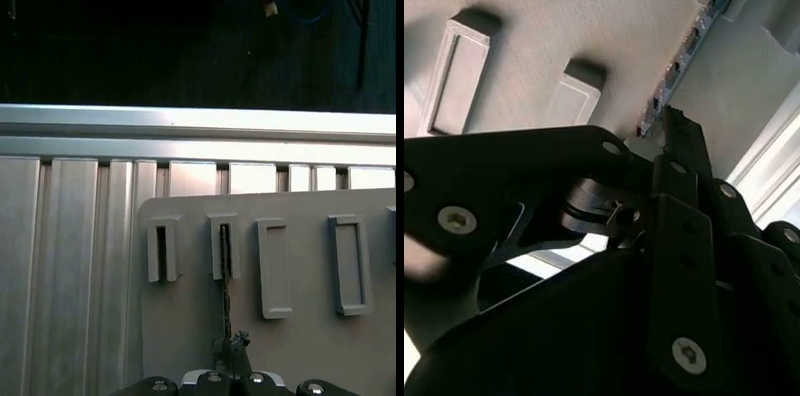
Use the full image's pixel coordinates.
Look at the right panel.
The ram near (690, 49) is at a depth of 16 centimeters.
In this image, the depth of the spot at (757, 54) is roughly 18 centimeters.
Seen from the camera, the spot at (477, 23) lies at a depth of 18 centimeters.
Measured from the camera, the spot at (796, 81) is 18 centimeters away.
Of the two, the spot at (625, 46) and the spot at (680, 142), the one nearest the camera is the spot at (680, 142).
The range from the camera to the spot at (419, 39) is 19 centimeters.
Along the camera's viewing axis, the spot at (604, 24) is 18 centimeters out.
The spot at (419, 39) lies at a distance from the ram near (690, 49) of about 11 centimeters.
